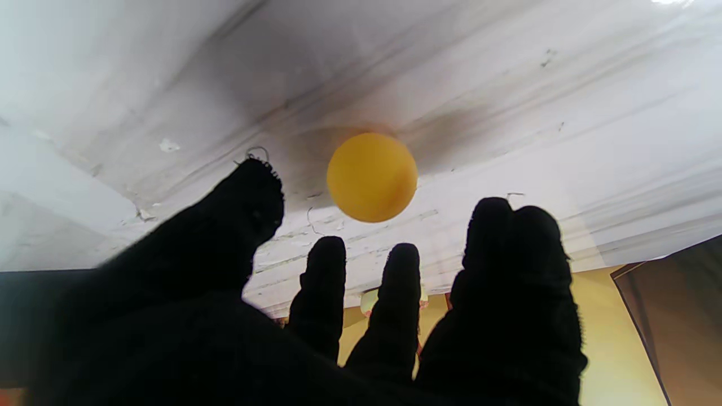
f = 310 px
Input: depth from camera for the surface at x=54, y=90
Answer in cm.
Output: 10.2 centimeters
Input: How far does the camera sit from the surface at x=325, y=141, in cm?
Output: 14.2 centimeters
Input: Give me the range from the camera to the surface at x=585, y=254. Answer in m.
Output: 0.424 meters
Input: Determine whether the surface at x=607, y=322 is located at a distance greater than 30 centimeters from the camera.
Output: Yes
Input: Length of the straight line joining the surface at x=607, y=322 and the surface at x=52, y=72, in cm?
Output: 74.6 centimeters
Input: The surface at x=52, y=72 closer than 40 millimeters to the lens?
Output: No
